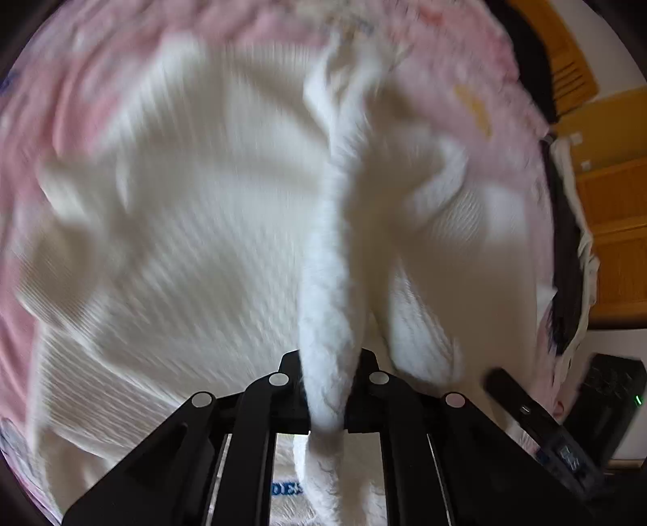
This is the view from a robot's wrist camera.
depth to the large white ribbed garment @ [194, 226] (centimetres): 10.8
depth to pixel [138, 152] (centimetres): 9.5
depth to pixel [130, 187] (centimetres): 9.3
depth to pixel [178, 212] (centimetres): 10.5
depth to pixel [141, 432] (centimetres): 8.3
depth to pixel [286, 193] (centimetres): 13.1
